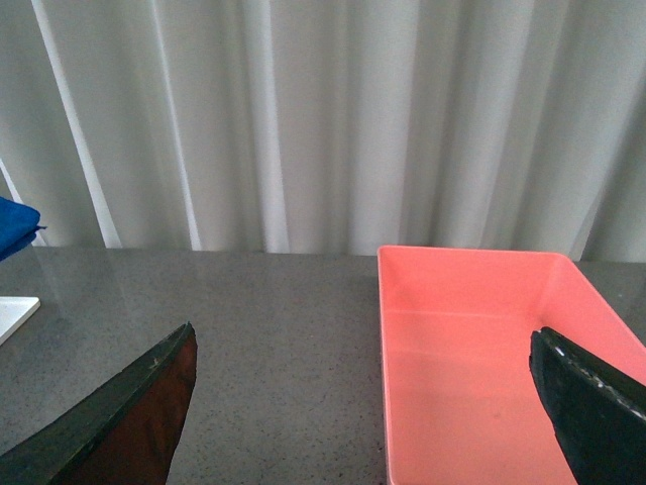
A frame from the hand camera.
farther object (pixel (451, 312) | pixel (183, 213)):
pixel (183, 213)
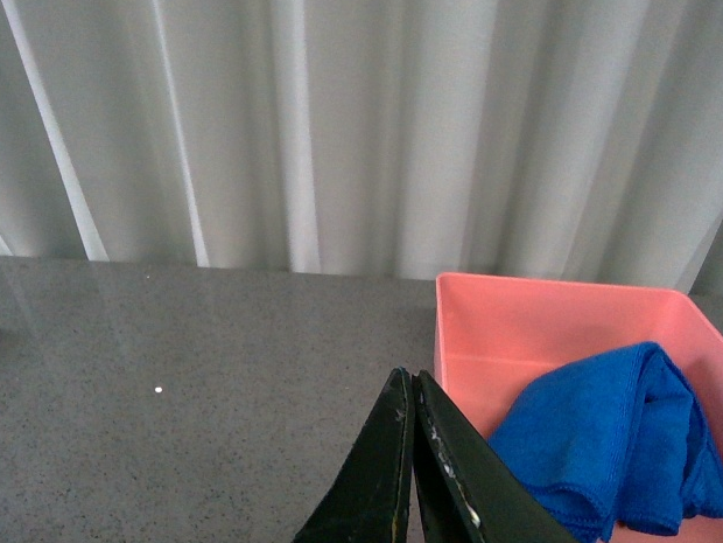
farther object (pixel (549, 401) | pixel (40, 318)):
pixel (40, 318)
